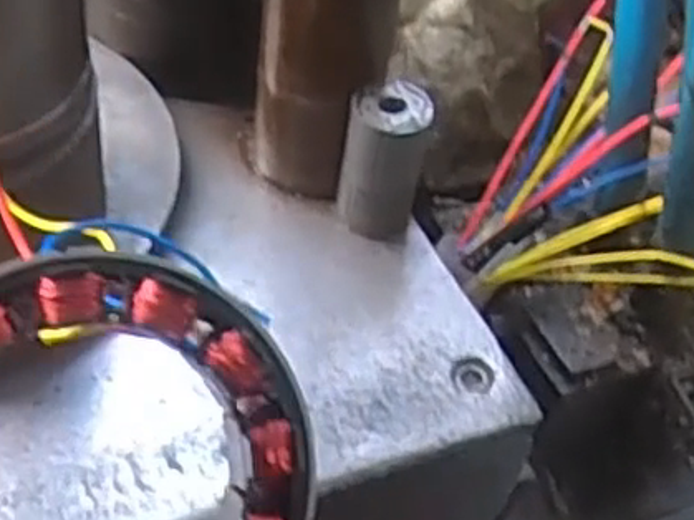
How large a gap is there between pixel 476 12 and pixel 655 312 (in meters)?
0.229

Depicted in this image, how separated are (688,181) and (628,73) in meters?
0.067

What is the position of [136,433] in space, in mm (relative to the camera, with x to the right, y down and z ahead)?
(-88, 73, 437)

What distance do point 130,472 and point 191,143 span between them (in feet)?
0.667

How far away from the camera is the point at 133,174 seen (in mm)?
514

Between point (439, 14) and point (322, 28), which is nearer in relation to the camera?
point (322, 28)

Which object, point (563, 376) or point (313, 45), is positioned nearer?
point (313, 45)

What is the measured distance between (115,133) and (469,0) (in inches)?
10.92

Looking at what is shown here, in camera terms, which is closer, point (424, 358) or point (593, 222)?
point (424, 358)

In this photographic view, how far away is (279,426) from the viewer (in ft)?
0.914

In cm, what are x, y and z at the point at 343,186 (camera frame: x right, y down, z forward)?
(-0.2, -3.7, 52.2)

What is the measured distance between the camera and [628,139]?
0.602 meters

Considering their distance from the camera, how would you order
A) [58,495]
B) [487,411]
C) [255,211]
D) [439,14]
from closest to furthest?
[58,495], [487,411], [255,211], [439,14]

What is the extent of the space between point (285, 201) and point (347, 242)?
4.2 centimetres

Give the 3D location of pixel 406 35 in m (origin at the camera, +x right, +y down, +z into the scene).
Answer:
(0.041, -0.154, 0.720)

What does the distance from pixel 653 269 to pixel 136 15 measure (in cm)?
32.3

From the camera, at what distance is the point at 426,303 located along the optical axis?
506mm

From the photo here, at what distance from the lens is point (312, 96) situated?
50.7 centimetres

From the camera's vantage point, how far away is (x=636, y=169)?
0.615 meters

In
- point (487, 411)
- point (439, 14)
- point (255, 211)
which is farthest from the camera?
point (439, 14)

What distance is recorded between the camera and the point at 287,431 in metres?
0.279

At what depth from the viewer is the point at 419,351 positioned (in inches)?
19.18

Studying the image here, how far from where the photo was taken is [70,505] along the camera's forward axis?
1.337ft
